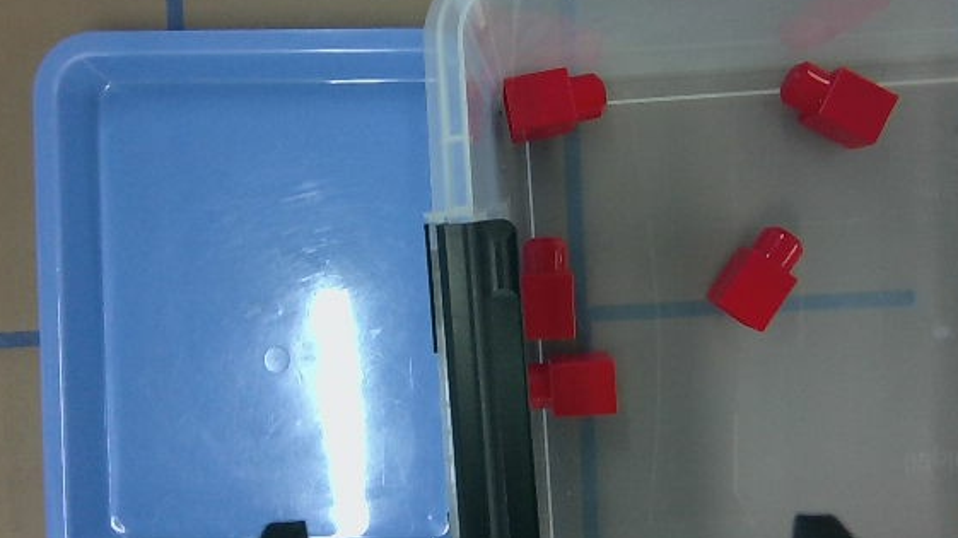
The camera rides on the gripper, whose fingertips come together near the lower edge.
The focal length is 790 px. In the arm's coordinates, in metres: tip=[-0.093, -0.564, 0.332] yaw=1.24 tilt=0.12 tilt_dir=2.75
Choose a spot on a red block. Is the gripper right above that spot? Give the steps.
Red block: pixel (755, 282)
Where the gripper would land: (517, 400)
Gap right in the picture ≈ 0.140 m
Gap up in the picture ≈ 0.040 m
Picture right, in the arm's axes = (cos(yaw), sin(yaw)) = (cos(1.24), sin(1.24)) = (0.325, 0.946)
Picture up, in the arm's axes = (-sin(yaw), cos(yaw)) = (-0.946, 0.325)
Move = gap right × picture right + gap up × picture up = 0.140 × (0.325, 0.946) + 0.040 × (-0.946, 0.325) = (0.008, 0.145) m
Goal = tip + move = (-0.093, -0.564) + (0.008, 0.145) = (-0.085, -0.419) m
Distance to move = √(0.008² + 0.145²) = 0.145 m
Lined up (within 0.02 m)? 0.145 ≥ 0.02, so no
